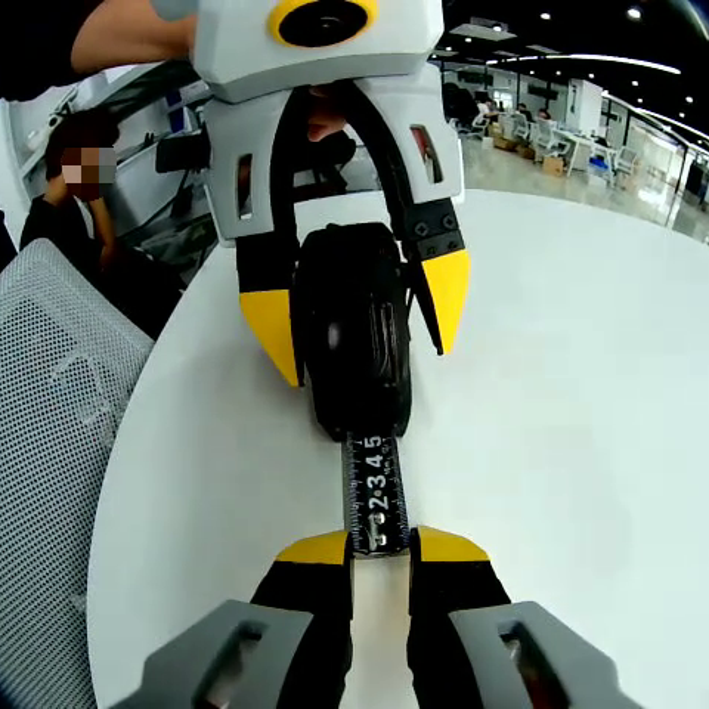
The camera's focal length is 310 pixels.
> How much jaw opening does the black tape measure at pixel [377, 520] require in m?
0.023 meters
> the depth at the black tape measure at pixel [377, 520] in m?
0.117 meters
